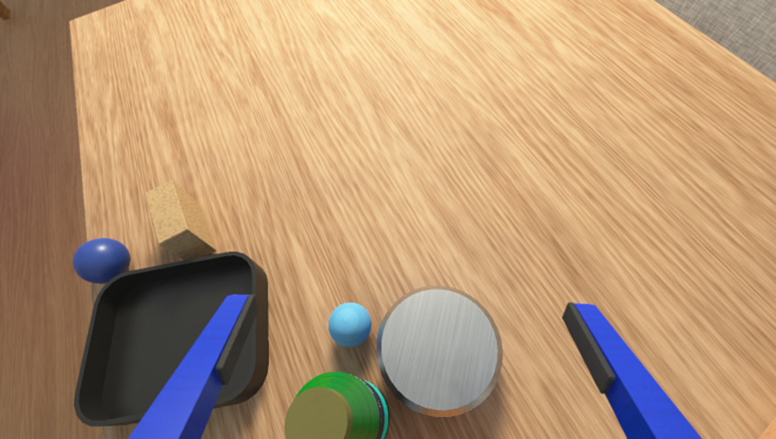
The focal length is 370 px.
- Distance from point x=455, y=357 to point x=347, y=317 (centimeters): 7.9
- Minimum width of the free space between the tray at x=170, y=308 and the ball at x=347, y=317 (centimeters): 5.3
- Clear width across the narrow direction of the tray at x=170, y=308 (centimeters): 10.8
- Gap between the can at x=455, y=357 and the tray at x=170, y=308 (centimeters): 8.8
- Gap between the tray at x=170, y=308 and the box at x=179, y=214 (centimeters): 0.7
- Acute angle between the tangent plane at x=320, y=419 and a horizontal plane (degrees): 0
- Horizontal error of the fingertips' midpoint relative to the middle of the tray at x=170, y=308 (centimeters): 19.1
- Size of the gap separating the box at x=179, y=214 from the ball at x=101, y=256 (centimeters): 4.1
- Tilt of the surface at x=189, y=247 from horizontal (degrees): 90
